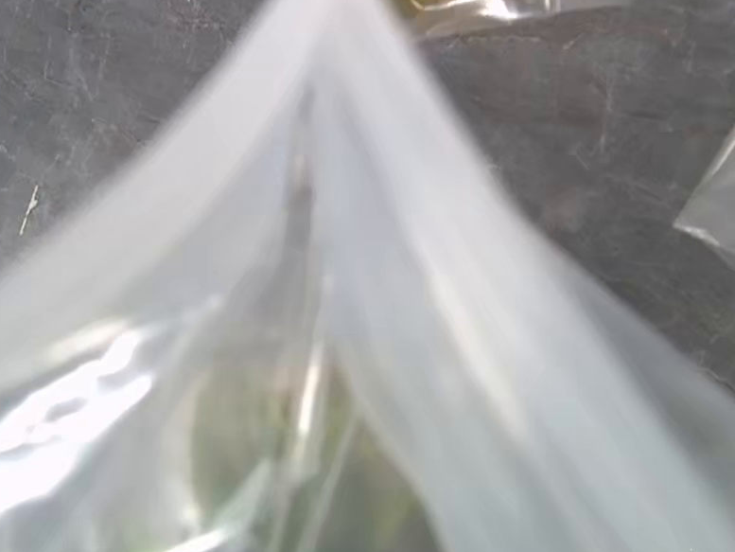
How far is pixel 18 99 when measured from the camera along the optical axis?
0.315m

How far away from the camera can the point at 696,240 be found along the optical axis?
0.237 metres

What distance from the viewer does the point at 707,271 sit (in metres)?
0.237

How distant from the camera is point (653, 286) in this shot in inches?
9.50

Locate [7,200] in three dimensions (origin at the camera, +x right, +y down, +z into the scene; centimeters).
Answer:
(-19.2, -3.8, 31.9)

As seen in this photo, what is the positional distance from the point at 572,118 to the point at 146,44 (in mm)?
199

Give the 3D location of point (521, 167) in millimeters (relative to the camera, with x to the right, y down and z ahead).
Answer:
(59, -41, 251)

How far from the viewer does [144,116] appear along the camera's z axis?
29.5cm

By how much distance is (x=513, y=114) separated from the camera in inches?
9.89

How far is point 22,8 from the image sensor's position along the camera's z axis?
313 mm

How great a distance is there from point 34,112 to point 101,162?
5.1 cm

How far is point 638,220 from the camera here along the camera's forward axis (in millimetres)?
241

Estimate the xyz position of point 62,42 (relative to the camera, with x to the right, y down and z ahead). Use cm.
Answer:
(-15.9, -11.3, 30.7)

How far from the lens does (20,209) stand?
0.316 metres
